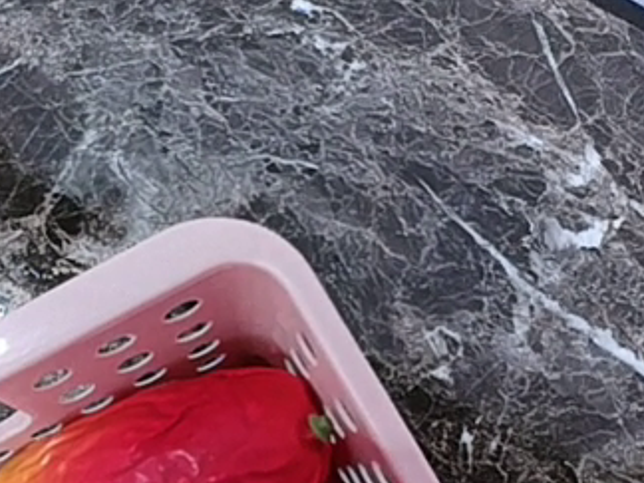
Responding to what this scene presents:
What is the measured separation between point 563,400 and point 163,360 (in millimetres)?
127

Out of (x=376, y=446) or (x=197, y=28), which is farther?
(x=197, y=28)

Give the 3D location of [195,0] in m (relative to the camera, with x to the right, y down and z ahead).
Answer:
(-0.045, -0.091, 0.242)

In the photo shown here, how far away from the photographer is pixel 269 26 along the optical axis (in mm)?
239

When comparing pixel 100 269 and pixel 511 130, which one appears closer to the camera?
pixel 100 269

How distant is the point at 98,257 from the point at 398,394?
0.10 meters

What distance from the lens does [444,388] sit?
200mm

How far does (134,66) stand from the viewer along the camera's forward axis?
0.755 feet

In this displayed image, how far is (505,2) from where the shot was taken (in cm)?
25.1

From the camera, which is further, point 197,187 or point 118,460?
point 197,187

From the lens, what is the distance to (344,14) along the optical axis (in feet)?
0.80

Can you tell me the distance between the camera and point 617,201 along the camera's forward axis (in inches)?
8.89

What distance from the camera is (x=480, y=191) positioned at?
22.2cm

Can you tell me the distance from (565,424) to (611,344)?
0.102ft

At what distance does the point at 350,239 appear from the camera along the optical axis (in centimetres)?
21.4

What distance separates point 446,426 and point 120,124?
144 millimetres

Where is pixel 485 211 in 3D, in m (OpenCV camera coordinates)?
(0.054, -0.010, 0.220)

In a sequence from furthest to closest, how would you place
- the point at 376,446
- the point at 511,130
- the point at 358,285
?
the point at 511,130
the point at 358,285
the point at 376,446

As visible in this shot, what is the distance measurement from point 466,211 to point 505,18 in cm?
8.5

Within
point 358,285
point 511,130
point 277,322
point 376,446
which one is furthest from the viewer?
point 511,130

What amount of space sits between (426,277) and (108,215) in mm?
103

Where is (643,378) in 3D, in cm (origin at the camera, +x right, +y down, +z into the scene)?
(10.7, 4.2, 20.5)

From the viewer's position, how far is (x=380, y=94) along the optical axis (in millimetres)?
232
